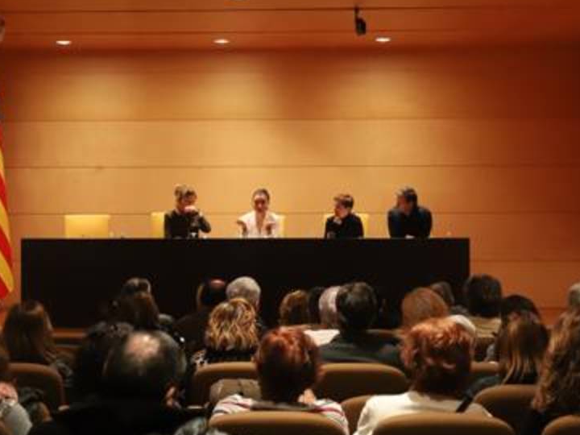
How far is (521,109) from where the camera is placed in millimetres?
13693

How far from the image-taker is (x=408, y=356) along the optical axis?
154 inches

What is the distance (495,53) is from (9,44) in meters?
5.55

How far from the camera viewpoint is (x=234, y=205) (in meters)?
13.7

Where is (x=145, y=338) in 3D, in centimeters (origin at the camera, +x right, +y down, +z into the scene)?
(-36, 30, 290)

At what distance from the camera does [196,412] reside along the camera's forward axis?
280 centimetres

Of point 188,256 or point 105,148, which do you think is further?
point 105,148

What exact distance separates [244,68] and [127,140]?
160 centimetres

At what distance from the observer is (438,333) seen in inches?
151

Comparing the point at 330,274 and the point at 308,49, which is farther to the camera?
the point at 308,49

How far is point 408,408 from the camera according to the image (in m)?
3.81

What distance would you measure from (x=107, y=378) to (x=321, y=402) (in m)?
1.21

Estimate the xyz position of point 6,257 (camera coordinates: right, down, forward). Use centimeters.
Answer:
(-304, 43, 1265)

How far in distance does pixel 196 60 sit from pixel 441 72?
9.37 feet

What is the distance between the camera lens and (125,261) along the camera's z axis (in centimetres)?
1025

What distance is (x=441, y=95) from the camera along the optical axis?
1368 cm

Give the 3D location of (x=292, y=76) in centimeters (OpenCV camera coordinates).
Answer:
(2, -164, 1374)

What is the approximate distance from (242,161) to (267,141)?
374mm

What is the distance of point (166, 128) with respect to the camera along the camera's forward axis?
1374cm

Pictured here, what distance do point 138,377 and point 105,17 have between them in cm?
850

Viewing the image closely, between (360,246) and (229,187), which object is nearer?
(360,246)
